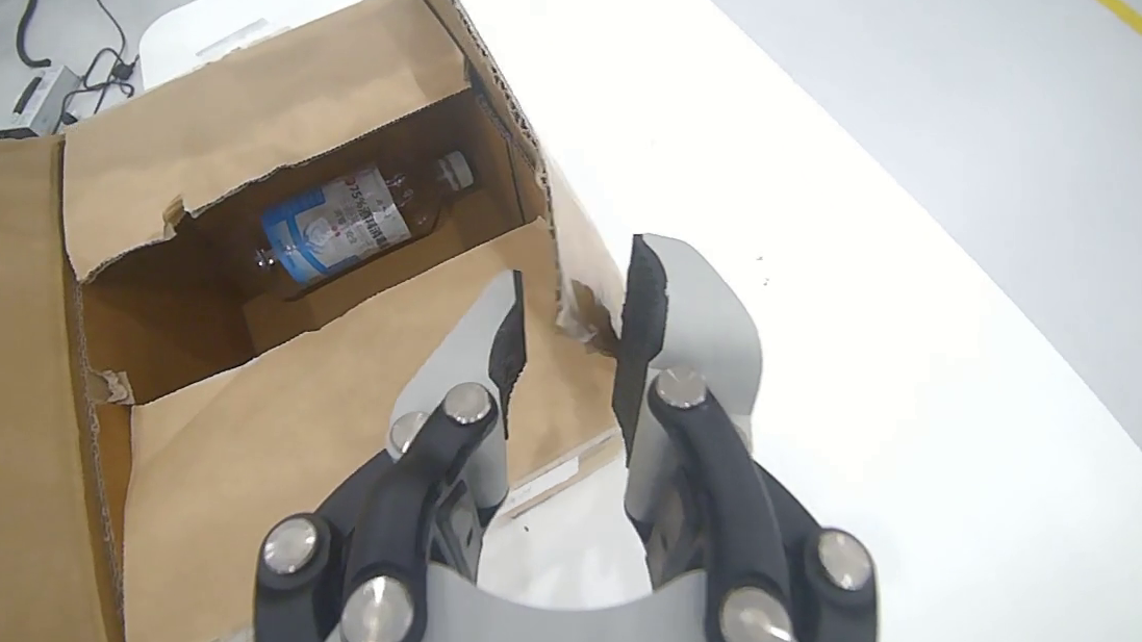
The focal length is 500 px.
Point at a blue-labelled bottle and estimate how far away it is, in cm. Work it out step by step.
Pixel: (345, 228)
Opposite edges: (255, 264), (468, 165)
Span in the image = √((468 − 255)² + (264 − 165)²) = 235 px
Actual span ≈ 18.0 cm
Depth = focal length × actual span / span in the image = 500 × 18.0 / 235 = 38.3 cm
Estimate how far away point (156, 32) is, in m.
0.550
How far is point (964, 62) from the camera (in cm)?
129.6
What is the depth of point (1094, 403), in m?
0.333
